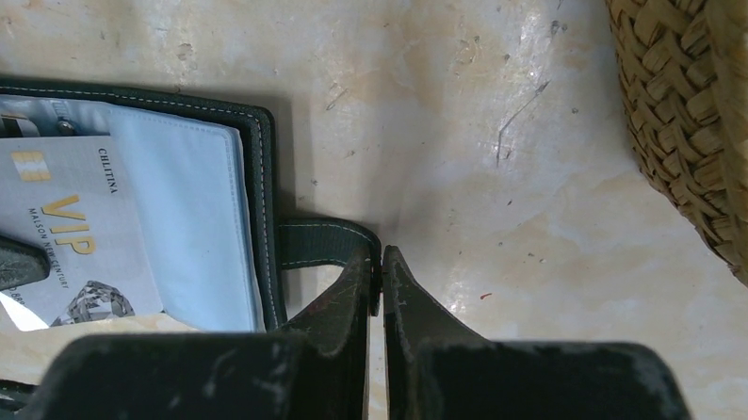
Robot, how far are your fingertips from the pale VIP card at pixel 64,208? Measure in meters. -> 0.116 m
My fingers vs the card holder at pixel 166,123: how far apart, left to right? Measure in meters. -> 0.068 m to the left
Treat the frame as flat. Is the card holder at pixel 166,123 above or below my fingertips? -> above
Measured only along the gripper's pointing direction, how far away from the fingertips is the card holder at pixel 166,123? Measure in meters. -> 0.022 m
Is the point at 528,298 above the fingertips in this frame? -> no
